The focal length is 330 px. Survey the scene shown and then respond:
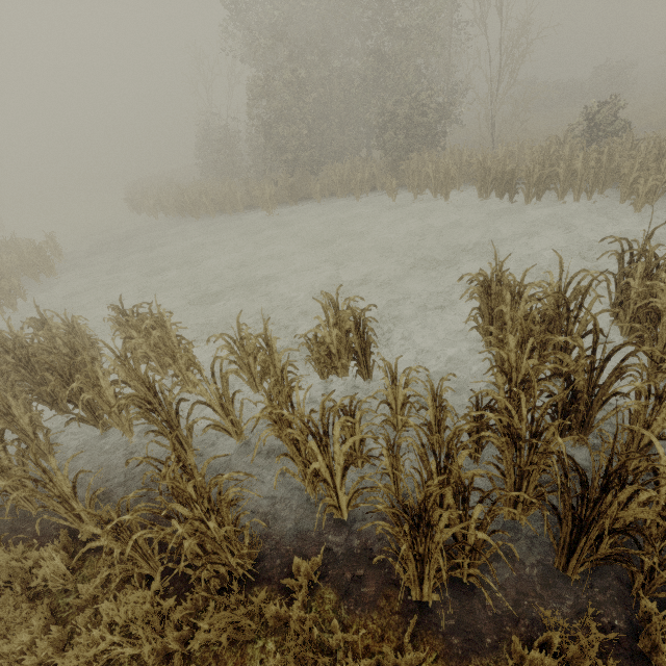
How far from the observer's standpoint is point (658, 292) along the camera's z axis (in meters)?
4.74

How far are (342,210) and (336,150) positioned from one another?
8.16 m

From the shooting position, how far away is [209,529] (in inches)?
132

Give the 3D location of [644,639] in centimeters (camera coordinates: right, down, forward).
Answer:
(262, 257, 279)

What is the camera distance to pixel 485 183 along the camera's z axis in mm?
14039

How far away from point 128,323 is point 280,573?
559 centimetres

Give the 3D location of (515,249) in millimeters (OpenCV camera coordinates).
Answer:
(5463, -2506, 9961)

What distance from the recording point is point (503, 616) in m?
3.17

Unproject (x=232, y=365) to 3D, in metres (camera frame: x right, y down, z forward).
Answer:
(-2.30, 0.75, 7.62)

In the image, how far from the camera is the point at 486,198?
14.3m

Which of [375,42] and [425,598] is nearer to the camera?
[425,598]

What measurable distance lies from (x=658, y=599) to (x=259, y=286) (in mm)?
10592

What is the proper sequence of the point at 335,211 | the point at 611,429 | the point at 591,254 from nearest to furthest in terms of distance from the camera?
1. the point at 611,429
2. the point at 591,254
3. the point at 335,211

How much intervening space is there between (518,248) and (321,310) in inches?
247

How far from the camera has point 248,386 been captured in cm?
688

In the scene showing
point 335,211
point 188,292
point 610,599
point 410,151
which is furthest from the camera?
point 410,151

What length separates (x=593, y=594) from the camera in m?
3.20

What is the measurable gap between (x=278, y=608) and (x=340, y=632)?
25.7 inches

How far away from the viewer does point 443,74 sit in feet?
67.2

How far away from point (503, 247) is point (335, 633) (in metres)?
10.3

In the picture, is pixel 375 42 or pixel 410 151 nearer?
pixel 410 151

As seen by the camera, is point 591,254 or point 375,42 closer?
point 591,254

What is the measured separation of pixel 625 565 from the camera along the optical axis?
2898 mm
